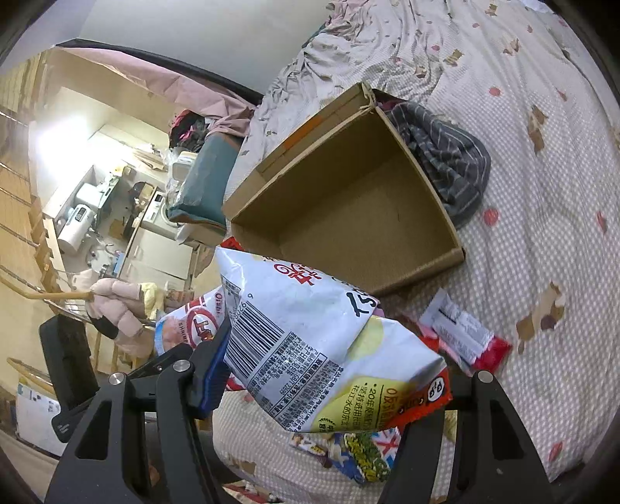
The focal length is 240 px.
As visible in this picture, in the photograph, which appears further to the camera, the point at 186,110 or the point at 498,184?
the point at 186,110

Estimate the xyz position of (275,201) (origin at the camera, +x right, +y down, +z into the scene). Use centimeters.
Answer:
(-3.7, -8.4, 35.1)

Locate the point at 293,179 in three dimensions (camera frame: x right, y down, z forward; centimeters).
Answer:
(-1.0, -10.6, 31.4)

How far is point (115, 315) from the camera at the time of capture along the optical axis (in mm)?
1079

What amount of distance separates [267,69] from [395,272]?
1518 millimetres

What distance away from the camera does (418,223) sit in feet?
0.882

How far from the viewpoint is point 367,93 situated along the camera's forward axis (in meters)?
0.246

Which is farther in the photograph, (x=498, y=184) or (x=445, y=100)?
(x=445, y=100)

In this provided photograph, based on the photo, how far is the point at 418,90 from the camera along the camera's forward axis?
0.341 m

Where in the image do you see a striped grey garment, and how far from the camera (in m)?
[449, 154], 0.224 m

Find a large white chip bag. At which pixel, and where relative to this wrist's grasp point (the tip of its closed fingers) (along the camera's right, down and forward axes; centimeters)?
[318,341], offset (0.4, -1.1, -6.0)

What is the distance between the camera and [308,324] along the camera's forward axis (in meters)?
0.073

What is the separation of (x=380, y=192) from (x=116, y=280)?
1.511m

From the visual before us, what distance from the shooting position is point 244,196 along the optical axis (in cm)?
42.9

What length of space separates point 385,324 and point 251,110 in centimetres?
129.1

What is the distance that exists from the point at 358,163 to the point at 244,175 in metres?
0.487

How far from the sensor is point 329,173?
315 mm

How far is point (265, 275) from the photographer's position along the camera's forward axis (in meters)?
0.086
